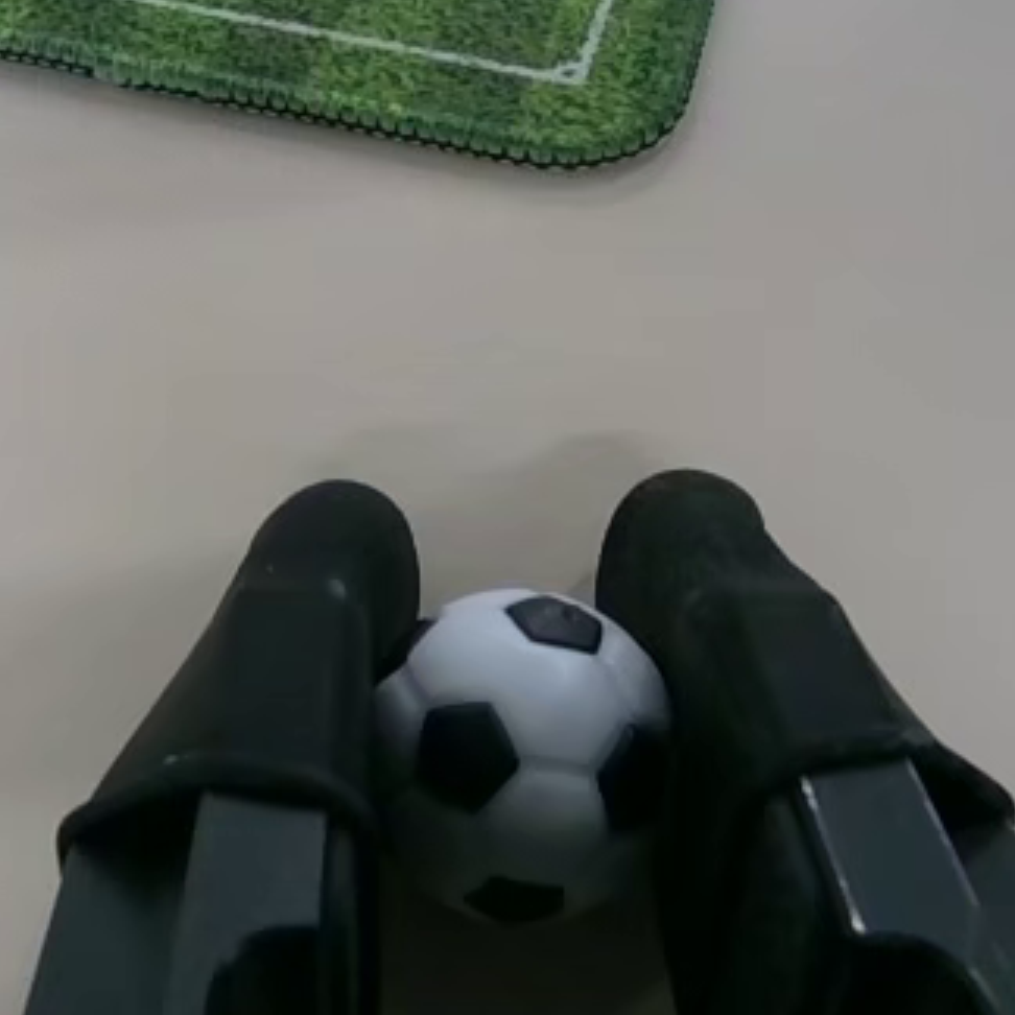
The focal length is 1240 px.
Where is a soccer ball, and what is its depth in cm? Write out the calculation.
Location: (524, 750)
Endpoints: (523, 590), (523, 922)
Size in pixels = 922 − 590 = 332 px
Real size ≈ 2.2 cm
Distance from the camera = focal length × real size / size in pixels = 1240 × 2.2 / 332 = 8.2 cm
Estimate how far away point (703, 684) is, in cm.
7.2
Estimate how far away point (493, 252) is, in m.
0.13
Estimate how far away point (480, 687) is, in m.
0.08
